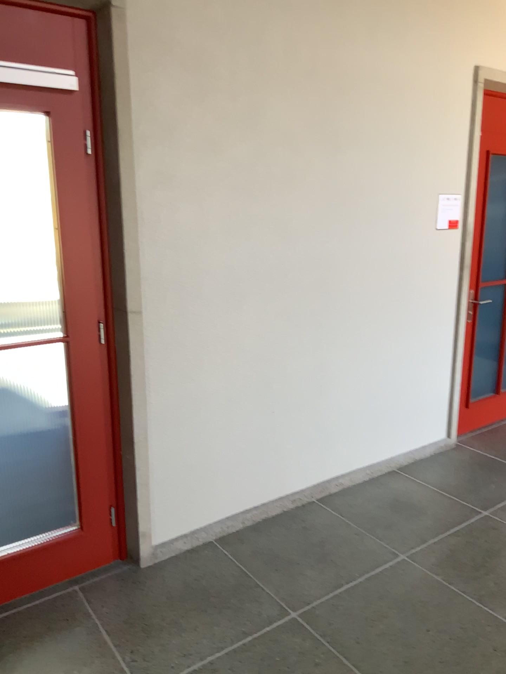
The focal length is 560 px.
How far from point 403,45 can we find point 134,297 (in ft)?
6.79

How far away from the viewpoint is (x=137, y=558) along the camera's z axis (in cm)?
260

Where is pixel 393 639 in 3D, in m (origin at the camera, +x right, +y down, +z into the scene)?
(0.54, 1.20, 2.15)

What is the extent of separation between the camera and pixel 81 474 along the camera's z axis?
2482 millimetres

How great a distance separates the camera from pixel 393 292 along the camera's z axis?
3367 millimetres

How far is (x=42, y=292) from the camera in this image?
225 cm

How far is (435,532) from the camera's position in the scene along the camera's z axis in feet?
9.30

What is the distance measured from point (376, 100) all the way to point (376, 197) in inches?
20.2

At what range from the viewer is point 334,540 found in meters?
2.77

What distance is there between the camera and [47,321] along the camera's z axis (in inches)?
89.8

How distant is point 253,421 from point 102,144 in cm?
152

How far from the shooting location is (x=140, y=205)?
231cm

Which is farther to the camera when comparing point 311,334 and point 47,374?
point 311,334

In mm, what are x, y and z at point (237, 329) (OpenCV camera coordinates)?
(-73, -2, 2748)

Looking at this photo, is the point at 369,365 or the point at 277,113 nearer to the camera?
the point at 277,113

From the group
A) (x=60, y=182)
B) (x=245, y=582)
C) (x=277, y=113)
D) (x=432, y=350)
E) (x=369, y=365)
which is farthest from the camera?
(x=432, y=350)

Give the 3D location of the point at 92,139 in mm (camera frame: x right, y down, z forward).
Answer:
(-648, -772, 2258)

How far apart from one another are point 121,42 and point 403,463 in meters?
2.86

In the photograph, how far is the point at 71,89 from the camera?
7.02 feet

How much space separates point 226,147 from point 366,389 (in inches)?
65.9

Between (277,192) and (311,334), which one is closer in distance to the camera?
(277,192)

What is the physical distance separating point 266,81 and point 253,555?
2235mm

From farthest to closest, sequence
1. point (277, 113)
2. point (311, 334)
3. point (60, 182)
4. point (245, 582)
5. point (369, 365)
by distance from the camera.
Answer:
1. point (369, 365)
2. point (311, 334)
3. point (277, 113)
4. point (245, 582)
5. point (60, 182)
